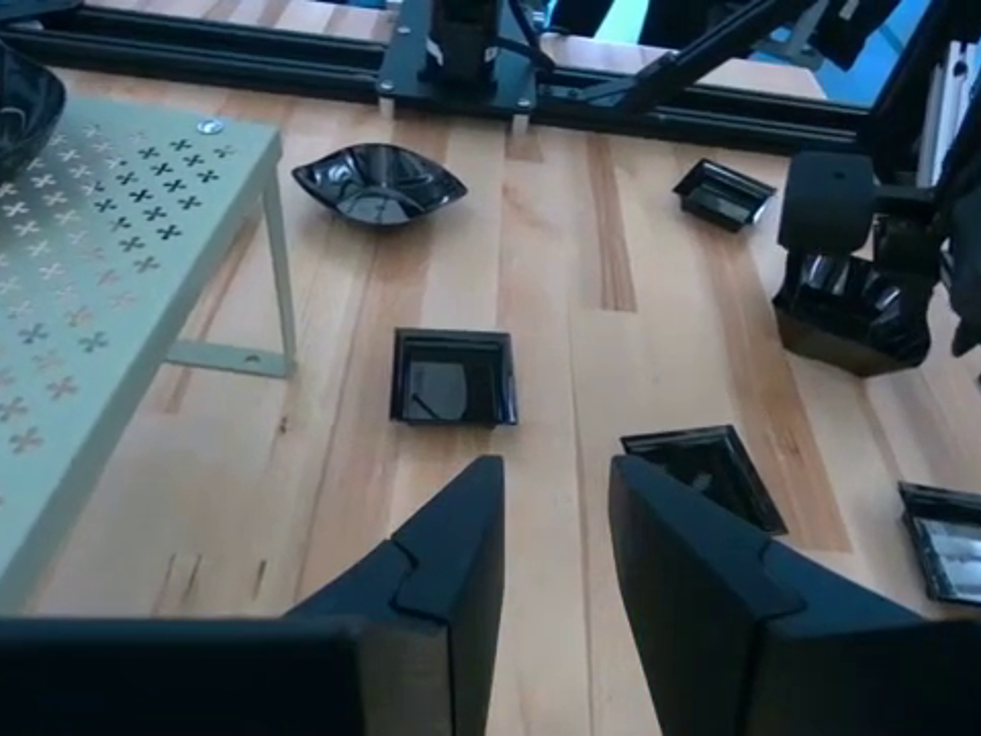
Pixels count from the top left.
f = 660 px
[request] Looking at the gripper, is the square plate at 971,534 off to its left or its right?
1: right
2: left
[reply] 1
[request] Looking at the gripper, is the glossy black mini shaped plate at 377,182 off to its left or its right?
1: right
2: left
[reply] 2
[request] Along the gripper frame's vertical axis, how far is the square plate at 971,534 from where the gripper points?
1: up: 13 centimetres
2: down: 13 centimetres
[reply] 2
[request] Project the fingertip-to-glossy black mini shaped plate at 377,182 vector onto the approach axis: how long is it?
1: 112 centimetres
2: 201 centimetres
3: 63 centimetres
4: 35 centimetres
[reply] 4
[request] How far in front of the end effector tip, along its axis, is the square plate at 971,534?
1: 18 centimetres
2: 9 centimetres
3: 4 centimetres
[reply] 1
